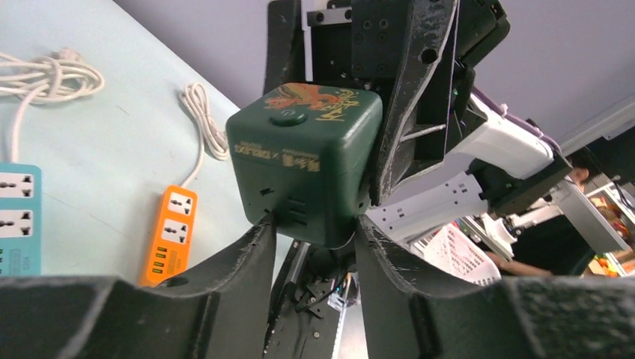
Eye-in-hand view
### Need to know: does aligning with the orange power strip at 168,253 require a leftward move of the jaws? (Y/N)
Y.

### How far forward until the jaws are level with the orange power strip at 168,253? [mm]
Close to 122mm.

